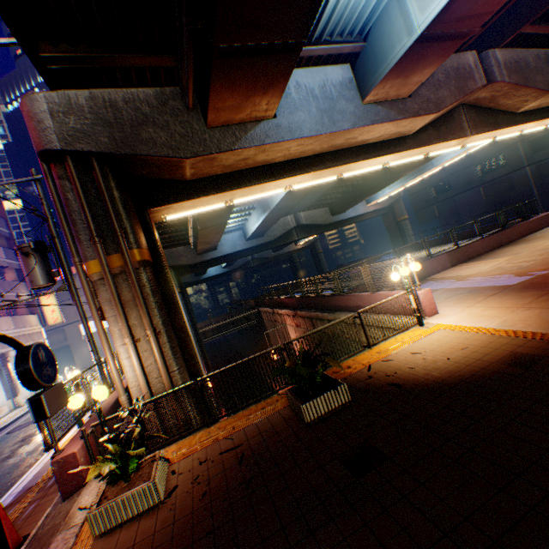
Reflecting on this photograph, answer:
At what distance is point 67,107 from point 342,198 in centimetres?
2719

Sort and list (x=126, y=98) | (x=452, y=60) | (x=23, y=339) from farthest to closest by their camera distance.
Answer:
1. (x=23, y=339)
2. (x=452, y=60)
3. (x=126, y=98)

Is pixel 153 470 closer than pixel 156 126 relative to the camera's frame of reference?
Yes

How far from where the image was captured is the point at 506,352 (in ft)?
18.5

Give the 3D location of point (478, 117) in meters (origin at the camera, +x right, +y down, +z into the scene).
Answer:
(9.62, -7.43, 12.96)

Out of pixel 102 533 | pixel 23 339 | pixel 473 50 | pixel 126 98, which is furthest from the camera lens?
pixel 23 339

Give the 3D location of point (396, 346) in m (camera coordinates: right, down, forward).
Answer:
(3.47, 2.05, 7.78)

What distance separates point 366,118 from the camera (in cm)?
934

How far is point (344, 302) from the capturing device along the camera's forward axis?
46.1 feet

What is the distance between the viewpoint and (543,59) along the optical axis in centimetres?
1245

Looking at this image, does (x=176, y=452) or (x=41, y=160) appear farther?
(x=41, y=160)

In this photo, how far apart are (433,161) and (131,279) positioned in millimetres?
27835

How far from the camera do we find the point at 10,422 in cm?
1644

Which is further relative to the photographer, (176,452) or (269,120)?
(269,120)

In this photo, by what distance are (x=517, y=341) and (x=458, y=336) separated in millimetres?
1305

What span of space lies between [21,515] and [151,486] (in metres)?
4.21

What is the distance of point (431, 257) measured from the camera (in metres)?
16.8

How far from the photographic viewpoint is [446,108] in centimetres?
1054

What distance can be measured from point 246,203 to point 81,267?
50.6ft

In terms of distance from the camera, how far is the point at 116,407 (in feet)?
29.0

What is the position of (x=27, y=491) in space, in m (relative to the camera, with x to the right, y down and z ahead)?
(-6.40, 5.60, 7.10)

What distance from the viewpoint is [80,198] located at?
6.93 metres

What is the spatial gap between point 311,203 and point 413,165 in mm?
11129
